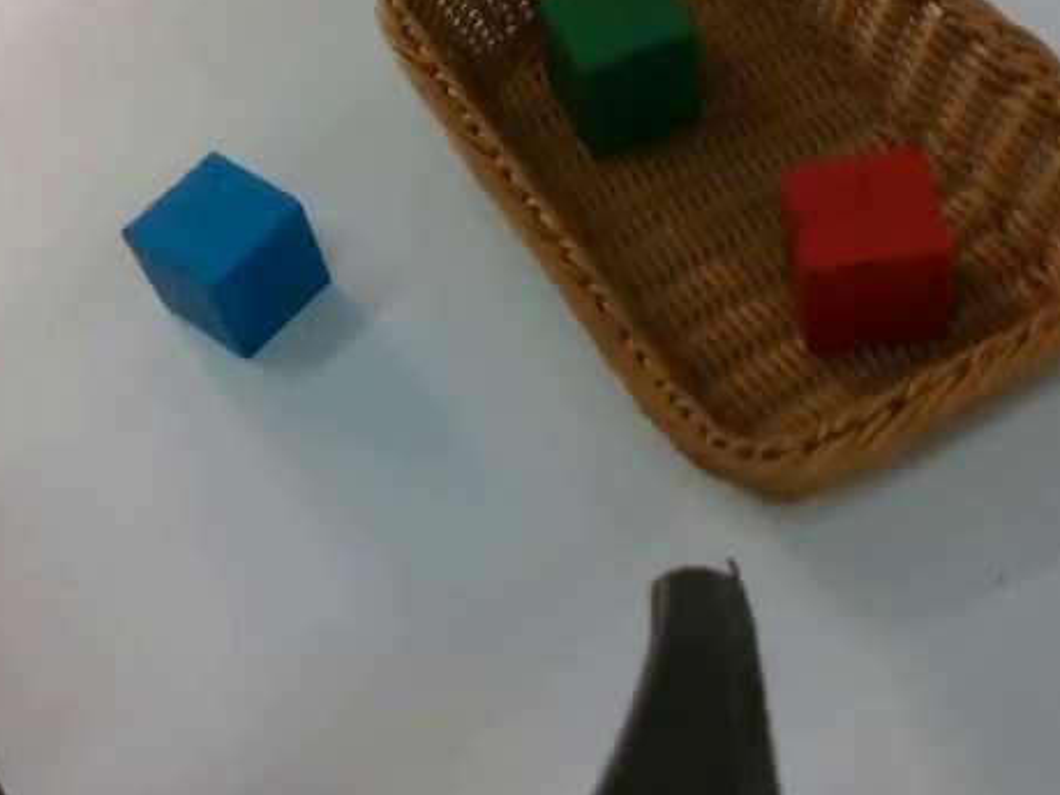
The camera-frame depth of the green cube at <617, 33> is 21.4 in.
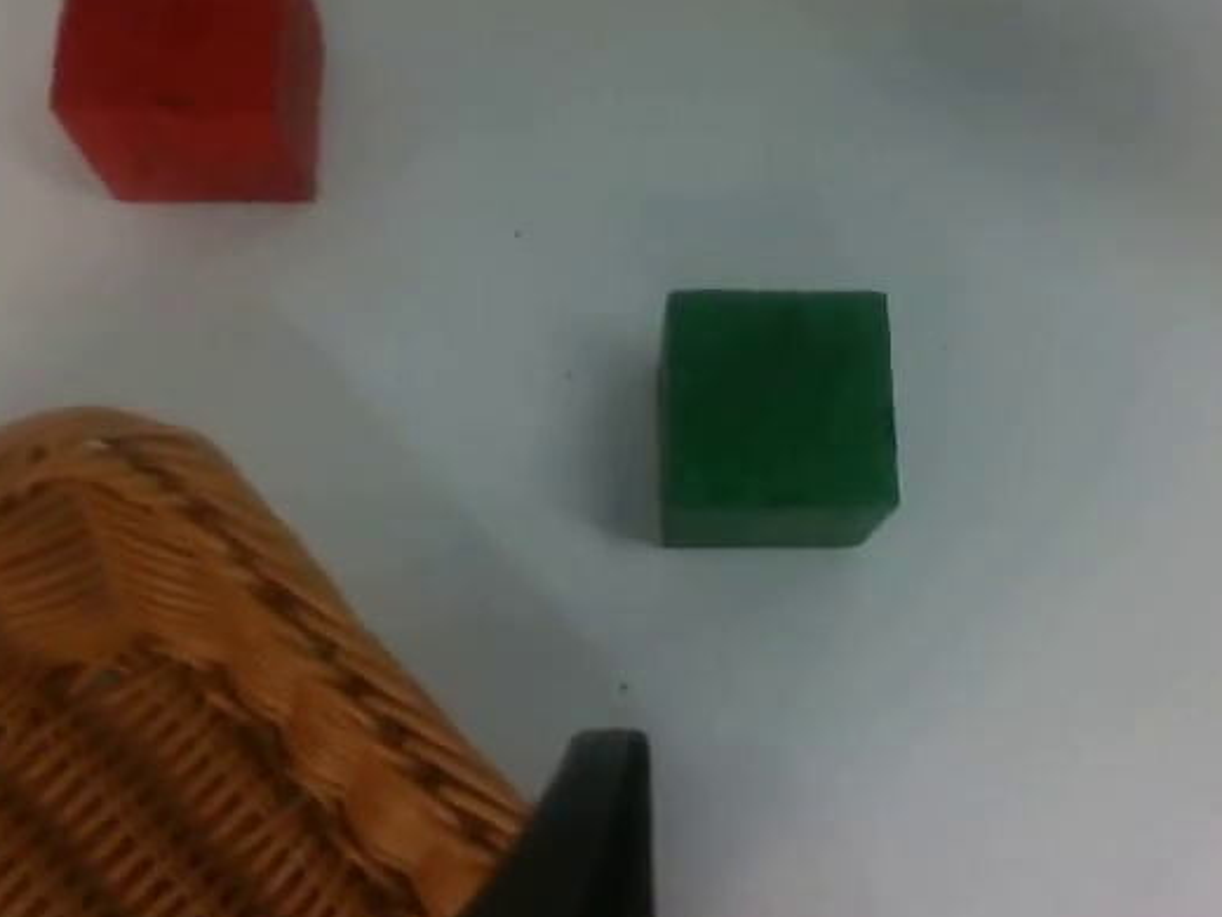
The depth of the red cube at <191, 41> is 12.7 in.
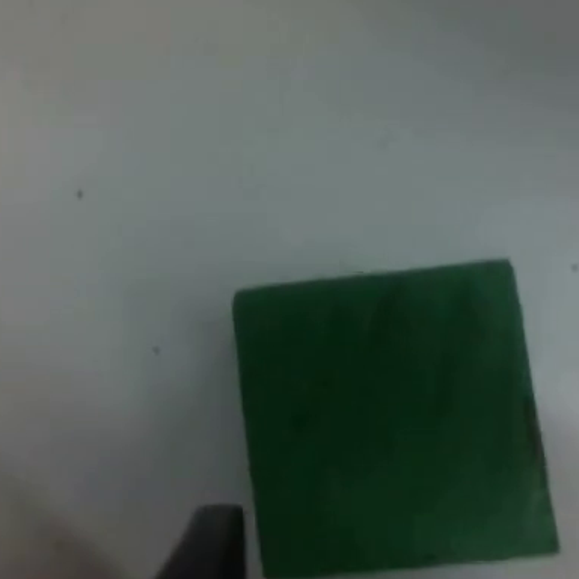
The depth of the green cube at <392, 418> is 6.0 in.
